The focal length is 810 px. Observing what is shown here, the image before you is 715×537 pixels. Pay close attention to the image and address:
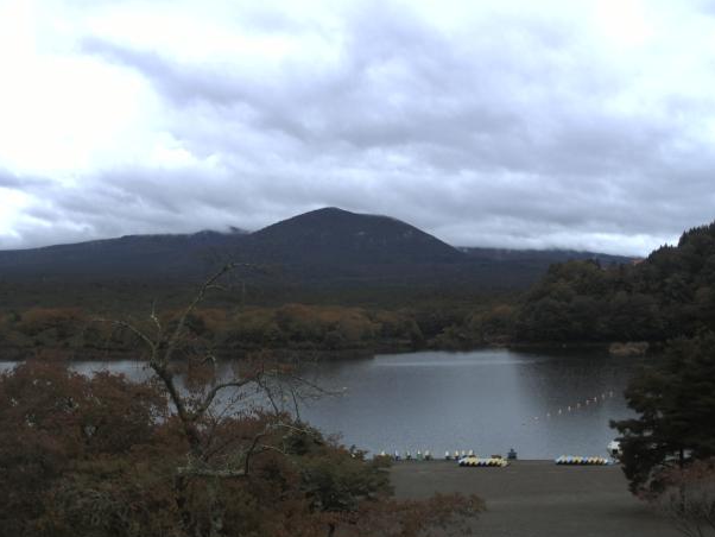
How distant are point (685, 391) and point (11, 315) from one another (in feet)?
218

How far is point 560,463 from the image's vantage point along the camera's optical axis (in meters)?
24.8

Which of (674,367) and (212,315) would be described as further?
(212,315)

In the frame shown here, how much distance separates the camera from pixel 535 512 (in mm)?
18214

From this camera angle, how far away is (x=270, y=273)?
689cm

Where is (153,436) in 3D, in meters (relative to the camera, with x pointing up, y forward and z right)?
(-2.41, 11.56, -2.92)

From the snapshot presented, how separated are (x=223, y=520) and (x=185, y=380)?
2.72 meters

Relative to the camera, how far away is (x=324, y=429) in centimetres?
3115

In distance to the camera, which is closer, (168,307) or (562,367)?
(562,367)

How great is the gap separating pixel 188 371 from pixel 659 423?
1094 cm

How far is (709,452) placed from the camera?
15792 mm

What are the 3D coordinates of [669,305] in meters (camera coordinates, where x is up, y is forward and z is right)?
(-3.48, 74.79, 28.97)

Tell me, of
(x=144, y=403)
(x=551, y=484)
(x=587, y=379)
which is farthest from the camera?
(x=587, y=379)

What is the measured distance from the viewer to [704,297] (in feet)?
209

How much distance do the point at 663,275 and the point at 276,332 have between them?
126ft

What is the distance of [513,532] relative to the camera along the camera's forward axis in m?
16.3

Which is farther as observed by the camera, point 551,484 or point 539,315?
point 539,315

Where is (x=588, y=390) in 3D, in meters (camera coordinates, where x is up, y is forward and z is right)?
(-6.33, 41.86, 12.01)

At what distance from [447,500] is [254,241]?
3.86 metres

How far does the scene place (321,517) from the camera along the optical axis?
9.55 m

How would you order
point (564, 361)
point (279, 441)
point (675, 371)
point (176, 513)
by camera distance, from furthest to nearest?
point (564, 361)
point (675, 371)
point (279, 441)
point (176, 513)

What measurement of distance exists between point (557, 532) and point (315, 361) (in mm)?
10199

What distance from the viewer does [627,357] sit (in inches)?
2484
